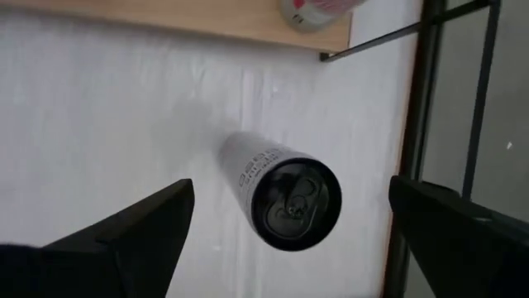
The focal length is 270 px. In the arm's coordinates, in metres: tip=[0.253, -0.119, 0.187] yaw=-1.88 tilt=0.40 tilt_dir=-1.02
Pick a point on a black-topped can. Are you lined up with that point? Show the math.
Black-topped can: pixel (285, 185)
Where the gripper would land: (265, 180)
Gap right in the picture ≈ 0.010 m
Gap up in the picture ≈ -0.003 m
Picture right, in the arm's axes = (cos(yaw), sin(yaw)) = (cos(-1.88), sin(-1.88)) = (-0.304, -0.953)
Picture up, in the arm's axes = (-sin(yaw), cos(yaw)) = (0.953, -0.304)
Move = gap right × picture right + gap up × picture up = 0.010 × (-0.304, -0.953) + (-0.003) × (0.953, -0.304) = (-0.006, -0.009) m
Goal = tip + move = (0.253, -0.119) + (-0.006, -0.009) = (0.247, -0.128) m
Distance to move = √((-0.006)² + (-0.009)²) = 0.011 m
Lined up (within 0.02 m)? 0.011 < 0.02, so yes
